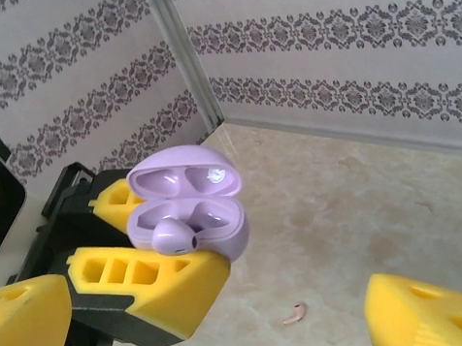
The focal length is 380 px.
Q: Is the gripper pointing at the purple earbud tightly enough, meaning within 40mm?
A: Yes.
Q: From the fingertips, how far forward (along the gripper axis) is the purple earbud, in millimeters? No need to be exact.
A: 37
